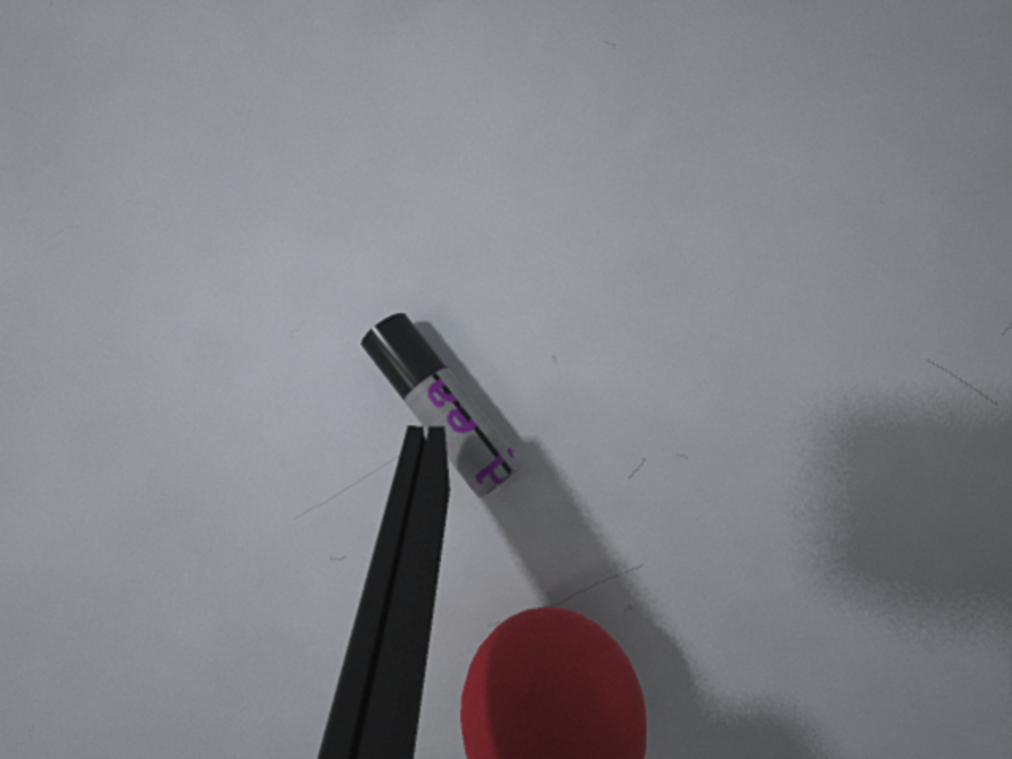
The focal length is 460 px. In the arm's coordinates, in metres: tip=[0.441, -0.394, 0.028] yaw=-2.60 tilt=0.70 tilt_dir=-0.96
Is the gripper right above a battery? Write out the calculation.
Battery: at (440, 402)
Spot straight below the gripper: (443, 452)
Offset right in the picture ≈ 0.000 m
Offset up in the picture ≈ 0.013 m
Picture right, in the arm's axes = (cos(yaw), sin(yaw)) = (cos(-2.60), sin(-2.60)) = (-0.857, -0.516)
Picture up, in the arm's axes = (-sin(yaw), cos(yaw)) = (0.516, -0.857)
Move = offset right * picture right + offset up * picture up = 0.000 * (-0.857, -0.516) + 0.013 * (0.516, -0.857) = (0.007, -0.011) m
Goal = tip + move = (0.441, -0.394) + (0.007, -0.011) = (0.448, -0.405) m
Length of the move = sqrt(0.007^2 + (-0.011)^2) = 0.013 m
Lined up (within 0.02 m)? 0.013 < 0.02, so yes
